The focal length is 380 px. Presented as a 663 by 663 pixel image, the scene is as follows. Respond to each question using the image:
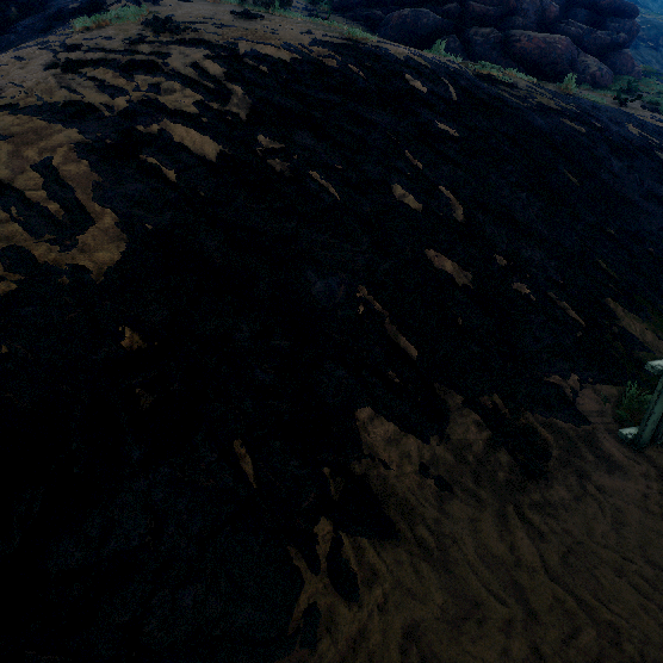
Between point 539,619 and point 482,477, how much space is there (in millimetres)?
900

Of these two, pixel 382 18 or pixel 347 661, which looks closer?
pixel 347 661

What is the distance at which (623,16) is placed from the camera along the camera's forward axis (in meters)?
17.3

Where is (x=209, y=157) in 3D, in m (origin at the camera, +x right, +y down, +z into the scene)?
(-1.36, -1.93, 4.26)

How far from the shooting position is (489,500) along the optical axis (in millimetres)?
2830

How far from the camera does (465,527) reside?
264 centimetres

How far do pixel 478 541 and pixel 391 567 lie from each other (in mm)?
657

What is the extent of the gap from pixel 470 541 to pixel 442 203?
162 inches

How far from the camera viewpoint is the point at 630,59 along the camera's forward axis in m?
16.3

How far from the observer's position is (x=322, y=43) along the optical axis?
713cm

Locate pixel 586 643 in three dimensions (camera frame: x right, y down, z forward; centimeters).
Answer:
(143, 175, 213)

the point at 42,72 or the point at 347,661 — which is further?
the point at 42,72

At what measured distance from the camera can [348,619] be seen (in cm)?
214

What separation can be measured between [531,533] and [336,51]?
7.90 m

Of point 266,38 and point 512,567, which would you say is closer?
point 512,567

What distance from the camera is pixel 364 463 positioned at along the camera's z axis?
109 inches

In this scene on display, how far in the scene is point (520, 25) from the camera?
13917 millimetres

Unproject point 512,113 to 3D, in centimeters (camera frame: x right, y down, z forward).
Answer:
(357, -428, 739)

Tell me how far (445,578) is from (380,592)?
0.44m

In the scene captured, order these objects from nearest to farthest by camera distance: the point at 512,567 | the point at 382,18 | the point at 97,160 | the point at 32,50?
the point at 512,567
the point at 97,160
the point at 32,50
the point at 382,18

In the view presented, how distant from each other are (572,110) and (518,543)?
10.3 meters

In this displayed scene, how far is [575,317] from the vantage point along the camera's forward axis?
4.59 meters

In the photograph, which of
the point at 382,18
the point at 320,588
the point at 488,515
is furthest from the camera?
the point at 382,18
